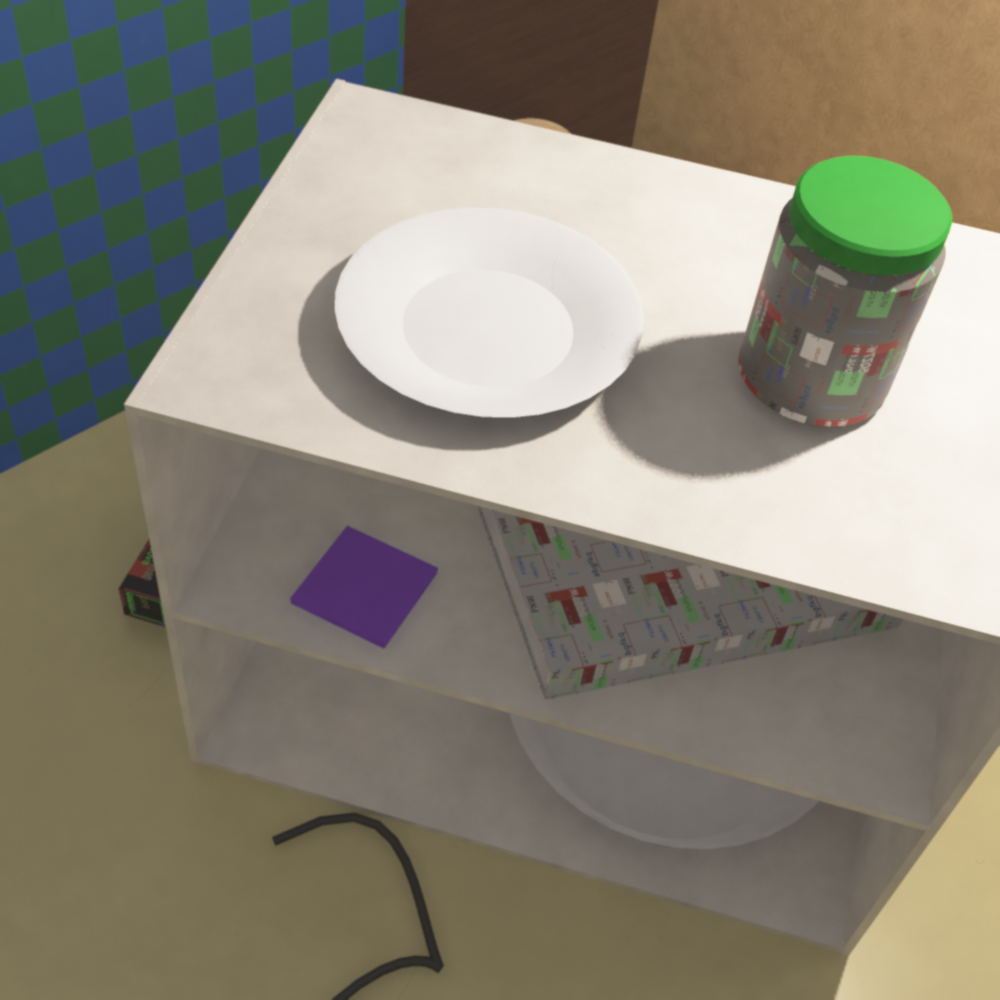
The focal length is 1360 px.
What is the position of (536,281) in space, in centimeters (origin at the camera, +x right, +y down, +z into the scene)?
(2.0, -11.9, 74.0)

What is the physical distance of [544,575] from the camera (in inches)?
31.36

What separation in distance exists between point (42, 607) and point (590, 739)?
413 millimetres

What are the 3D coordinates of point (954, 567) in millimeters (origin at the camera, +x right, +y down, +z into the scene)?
(214, 32, 639)

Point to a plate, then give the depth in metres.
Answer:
(489, 312), 0.721 metres

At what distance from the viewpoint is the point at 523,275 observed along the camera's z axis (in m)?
0.742

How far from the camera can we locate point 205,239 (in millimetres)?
1517

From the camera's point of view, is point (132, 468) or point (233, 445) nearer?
point (233, 445)

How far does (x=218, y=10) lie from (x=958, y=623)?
1019 millimetres

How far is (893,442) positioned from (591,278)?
0.180 metres

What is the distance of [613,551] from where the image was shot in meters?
0.812

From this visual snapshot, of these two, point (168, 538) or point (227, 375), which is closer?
point (227, 375)

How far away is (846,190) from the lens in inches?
24.79

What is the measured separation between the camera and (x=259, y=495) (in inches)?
33.70

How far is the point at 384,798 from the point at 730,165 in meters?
0.750

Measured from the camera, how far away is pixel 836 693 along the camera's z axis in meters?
0.795

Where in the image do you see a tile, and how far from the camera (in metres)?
(364, 586), 0.810 metres

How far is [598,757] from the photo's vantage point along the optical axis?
94.7 centimetres

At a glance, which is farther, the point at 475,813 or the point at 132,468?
the point at 132,468
